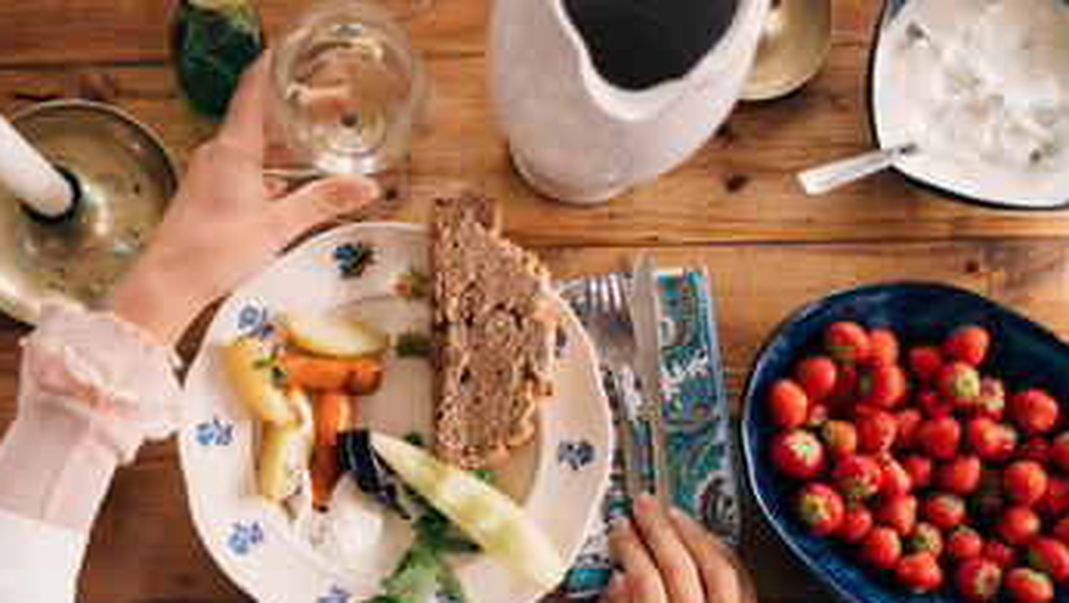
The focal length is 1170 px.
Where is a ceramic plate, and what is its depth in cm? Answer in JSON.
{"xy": [390, 409], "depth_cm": 67.8}
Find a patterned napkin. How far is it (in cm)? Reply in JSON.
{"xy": [681, 422], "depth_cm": 68.8}
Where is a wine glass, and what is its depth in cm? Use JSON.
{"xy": [350, 94], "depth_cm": 67.6}
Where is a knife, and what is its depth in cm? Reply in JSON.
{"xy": [650, 366], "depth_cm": 67.6}
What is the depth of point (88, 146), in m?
0.697
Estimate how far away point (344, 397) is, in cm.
66.7
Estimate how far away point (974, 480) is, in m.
0.658
